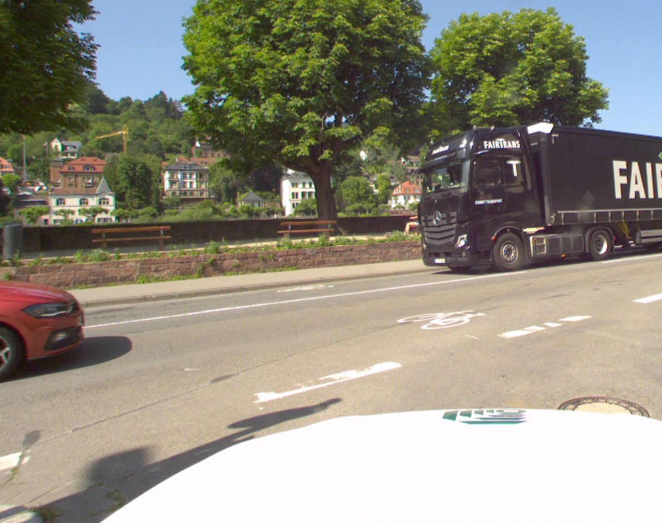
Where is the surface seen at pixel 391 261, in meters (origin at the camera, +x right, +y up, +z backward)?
(2.16, -0.02, -18.08)

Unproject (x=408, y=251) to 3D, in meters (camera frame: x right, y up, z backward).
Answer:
(2.80, 0.34, -18.47)

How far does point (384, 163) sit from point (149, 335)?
15.3 m

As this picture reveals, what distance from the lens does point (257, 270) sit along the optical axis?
1680cm

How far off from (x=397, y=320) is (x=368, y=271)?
26.0 feet

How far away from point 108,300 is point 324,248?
21.2 ft

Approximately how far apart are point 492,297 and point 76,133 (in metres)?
15.3

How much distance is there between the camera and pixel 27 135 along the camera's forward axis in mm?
22135

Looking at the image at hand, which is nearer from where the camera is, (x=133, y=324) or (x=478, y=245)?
(x=133, y=324)

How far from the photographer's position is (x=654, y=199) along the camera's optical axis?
1497cm

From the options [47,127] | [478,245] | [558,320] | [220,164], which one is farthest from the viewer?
[220,164]

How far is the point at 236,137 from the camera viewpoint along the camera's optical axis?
22.7 metres

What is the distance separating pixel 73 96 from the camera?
17.9 m

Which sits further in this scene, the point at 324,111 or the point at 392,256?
the point at 324,111

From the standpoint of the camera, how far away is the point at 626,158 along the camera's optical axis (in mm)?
14458

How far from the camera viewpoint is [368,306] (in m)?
8.95

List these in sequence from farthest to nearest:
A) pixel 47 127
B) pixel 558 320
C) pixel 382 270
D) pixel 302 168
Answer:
pixel 302 168 > pixel 47 127 > pixel 382 270 > pixel 558 320

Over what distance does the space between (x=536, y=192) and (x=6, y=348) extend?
1137 centimetres

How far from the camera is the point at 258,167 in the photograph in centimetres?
2762

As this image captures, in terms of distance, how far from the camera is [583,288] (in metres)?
9.00

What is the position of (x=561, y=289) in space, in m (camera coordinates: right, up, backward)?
(4.33, -0.59, -9.07)

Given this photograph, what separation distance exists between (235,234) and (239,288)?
1299 centimetres

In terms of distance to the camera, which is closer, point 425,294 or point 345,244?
point 425,294
